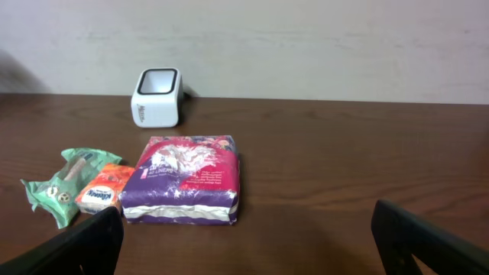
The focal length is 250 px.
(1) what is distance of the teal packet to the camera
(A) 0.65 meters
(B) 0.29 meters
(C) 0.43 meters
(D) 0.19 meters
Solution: B
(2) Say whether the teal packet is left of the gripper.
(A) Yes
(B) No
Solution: A
